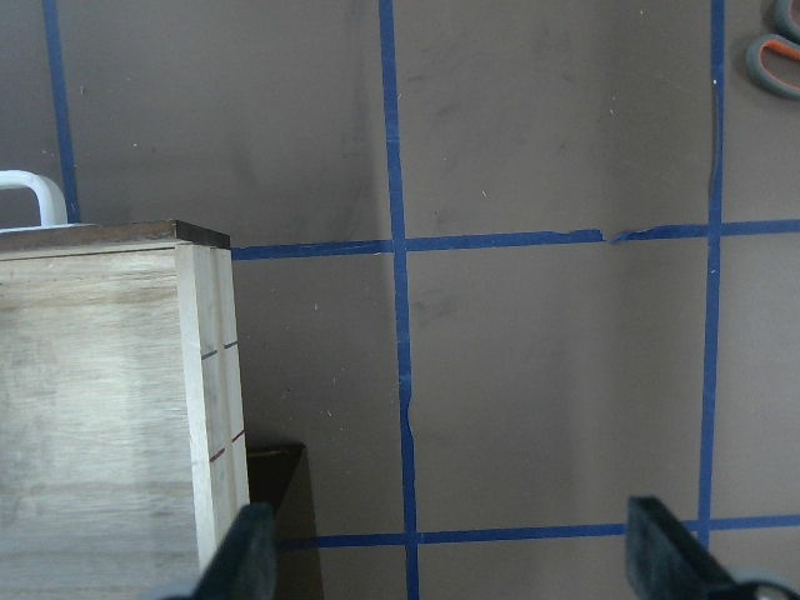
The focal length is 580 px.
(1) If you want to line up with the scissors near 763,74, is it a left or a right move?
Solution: Right for the scissors near 763,74.
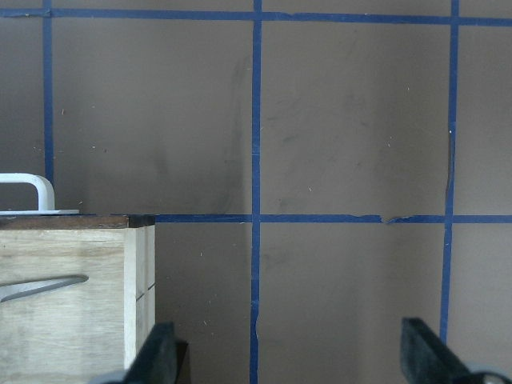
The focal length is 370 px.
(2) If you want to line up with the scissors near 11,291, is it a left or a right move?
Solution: Left for the scissors near 11,291.
